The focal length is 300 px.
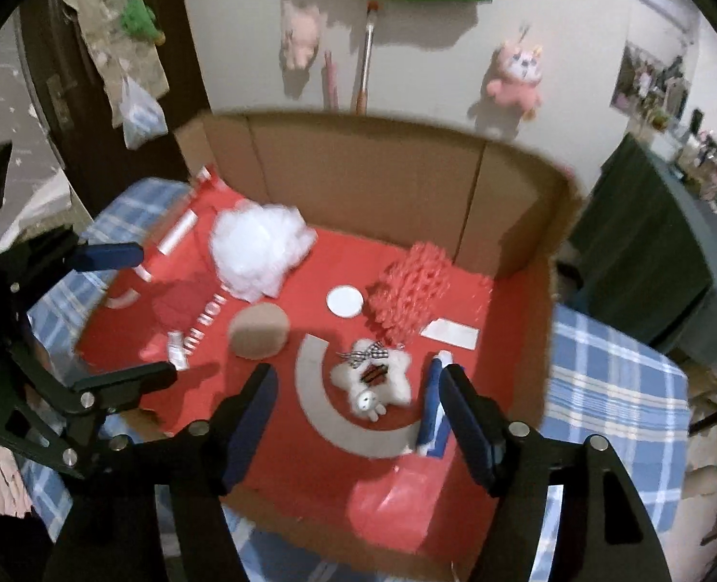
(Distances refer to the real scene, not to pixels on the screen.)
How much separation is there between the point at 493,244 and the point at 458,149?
0.305 ft

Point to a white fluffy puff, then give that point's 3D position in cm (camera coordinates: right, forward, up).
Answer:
(258,254), at (-8.1, 23.2, 3.0)

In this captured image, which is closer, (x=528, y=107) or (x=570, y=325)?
(x=570, y=325)

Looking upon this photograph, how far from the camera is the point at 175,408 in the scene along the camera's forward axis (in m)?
0.202

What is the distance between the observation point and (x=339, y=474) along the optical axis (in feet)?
0.595

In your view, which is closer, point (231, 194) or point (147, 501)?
point (147, 501)

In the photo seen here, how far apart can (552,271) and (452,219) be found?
0.098m

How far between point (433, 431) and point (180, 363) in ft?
0.714

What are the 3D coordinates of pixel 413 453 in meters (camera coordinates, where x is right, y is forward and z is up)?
(0.040, 0.188, -0.117)

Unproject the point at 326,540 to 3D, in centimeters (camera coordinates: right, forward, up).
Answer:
(-1.9, 13.5, -15.4)

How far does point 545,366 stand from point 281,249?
0.212 metres

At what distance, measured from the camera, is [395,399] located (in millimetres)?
203

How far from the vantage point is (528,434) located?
0.070 m

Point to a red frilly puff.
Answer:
(412, 288)

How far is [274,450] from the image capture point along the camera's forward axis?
190mm

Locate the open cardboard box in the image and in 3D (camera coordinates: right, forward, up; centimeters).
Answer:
[369, 177], at (0.9, 24.5, 9.8)

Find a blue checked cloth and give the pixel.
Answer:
[614,370]

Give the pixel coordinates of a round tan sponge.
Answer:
(258, 332)

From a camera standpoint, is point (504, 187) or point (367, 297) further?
point (367, 297)

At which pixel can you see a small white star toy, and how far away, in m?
[373,379], 0.213 m

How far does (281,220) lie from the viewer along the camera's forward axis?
0.241 meters

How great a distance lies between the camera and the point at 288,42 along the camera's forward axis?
757 mm

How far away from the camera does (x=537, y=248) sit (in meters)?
0.222
